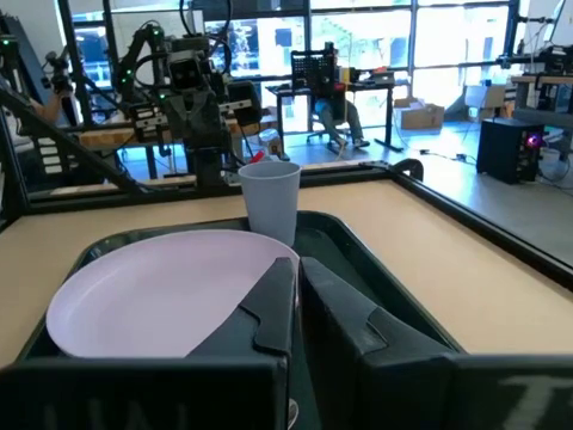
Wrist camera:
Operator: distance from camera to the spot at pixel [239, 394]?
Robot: Around 0.034 meters
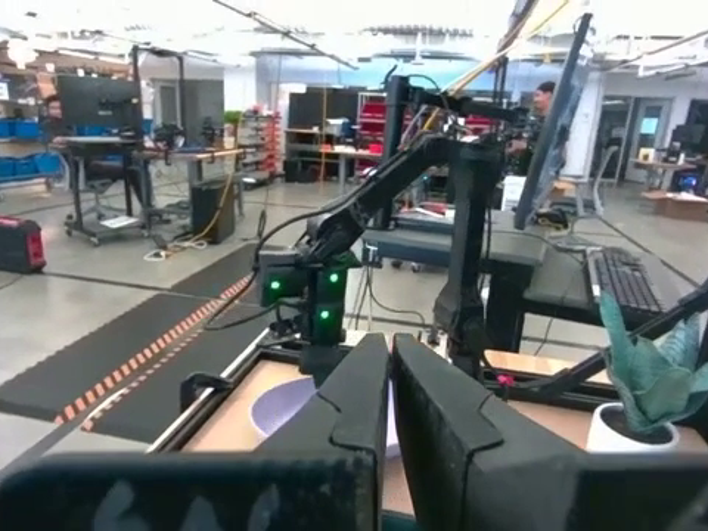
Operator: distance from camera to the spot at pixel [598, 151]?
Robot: Around 4.993 meters
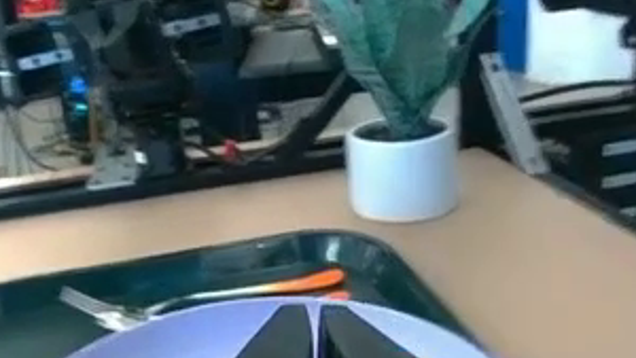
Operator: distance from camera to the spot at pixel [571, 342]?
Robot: Around 0.436 meters
